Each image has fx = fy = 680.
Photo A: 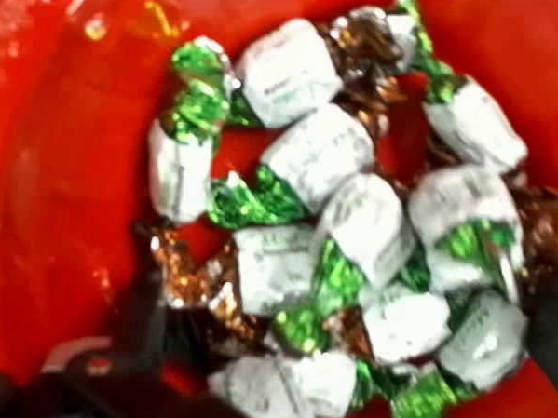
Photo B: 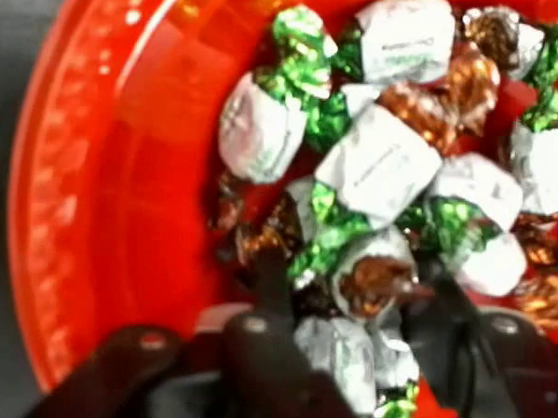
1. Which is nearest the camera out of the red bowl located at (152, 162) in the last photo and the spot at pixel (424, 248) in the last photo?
That would be the red bowl located at (152, 162) in the last photo.
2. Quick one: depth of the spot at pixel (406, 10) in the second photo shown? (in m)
It's 0.153 metres away.
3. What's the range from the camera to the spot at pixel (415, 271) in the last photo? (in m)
The depth is 0.156 metres.
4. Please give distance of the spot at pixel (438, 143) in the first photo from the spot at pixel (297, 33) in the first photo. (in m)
~0.044 metres
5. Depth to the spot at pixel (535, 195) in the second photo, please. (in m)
0.171 metres.
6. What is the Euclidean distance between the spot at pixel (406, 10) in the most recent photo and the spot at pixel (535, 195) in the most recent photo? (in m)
Roughly 0.056 metres in a straight line.
